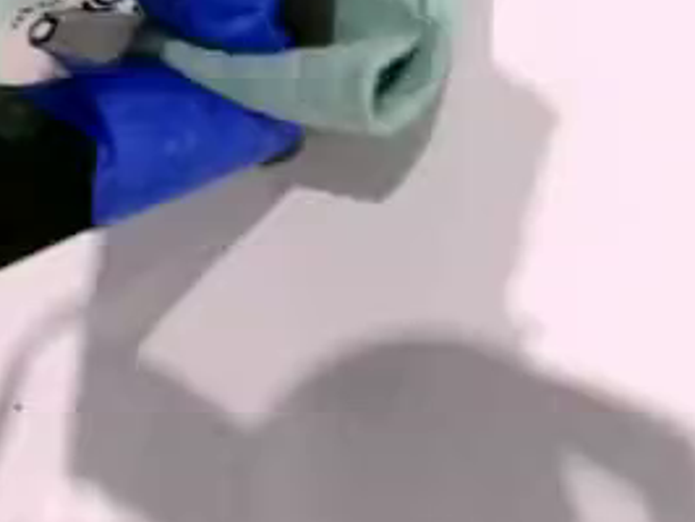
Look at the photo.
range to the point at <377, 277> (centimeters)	9.4
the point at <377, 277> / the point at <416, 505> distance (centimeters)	2.1
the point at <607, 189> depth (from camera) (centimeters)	8.1
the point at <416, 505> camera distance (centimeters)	9.5
